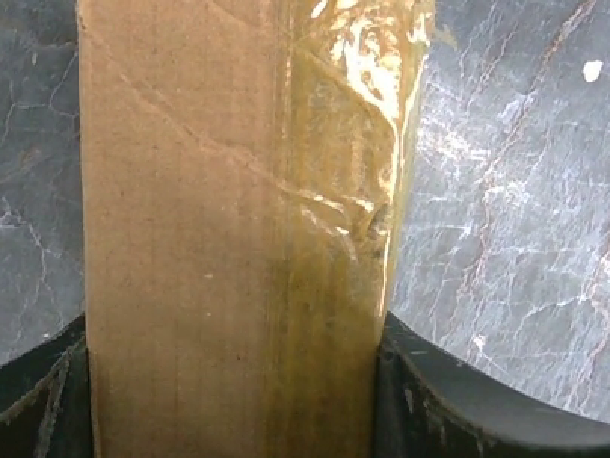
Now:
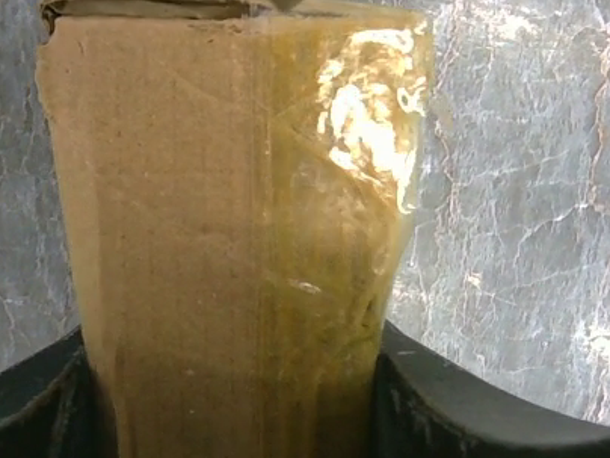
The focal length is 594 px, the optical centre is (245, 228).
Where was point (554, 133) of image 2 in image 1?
[576, 229]
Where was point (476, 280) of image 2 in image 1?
[480, 341]
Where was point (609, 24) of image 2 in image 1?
out of view
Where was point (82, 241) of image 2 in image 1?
moved
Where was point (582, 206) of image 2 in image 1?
[582, 298]
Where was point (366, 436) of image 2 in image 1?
on the gripper
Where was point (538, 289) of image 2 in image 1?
[528, 363]
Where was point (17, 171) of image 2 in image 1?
hidden
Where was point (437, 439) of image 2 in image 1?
on the gripper
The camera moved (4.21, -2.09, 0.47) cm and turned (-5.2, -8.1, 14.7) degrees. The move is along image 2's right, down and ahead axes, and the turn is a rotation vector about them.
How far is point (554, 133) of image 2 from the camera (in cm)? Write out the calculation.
In image 1: (576, 229)
Lens distortion: small
Corrected for the turn = (576, 229) rotated by (5.2, 8.1, -14.7) degrees = (681, 68)
Disparity in x = 681 − 554 = 127 px
Pixels from centre = 681 − 245 = 436 px
Depth = (focal length × move right − pixels from centre × move ahead) / disparity = (594 × 4.21 − 436 × 0.47) / 127 = (2500.74 − 204.92) / 127 = 2295.82 / 127 = 18.1 cm
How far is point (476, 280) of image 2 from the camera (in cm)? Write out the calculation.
In image 1: (480, 341)
Lens distortion: small
Corrected for the turn = (480, 341) rotated by (5.2, 8.1, -14.7) degrees = (596, 214)
Disparity in x = 596 − 476 = 120 px
Pixels from centre = 596 − 245 = 351 px
Depth = (focal length × move right − pixels from centre × move ahead) / disparity = (594 × 4.21 − 351 × 0.47) / 120 = (2500.74 − 164.97) / 120 = 2335.77 / 120 = 19.5 cm
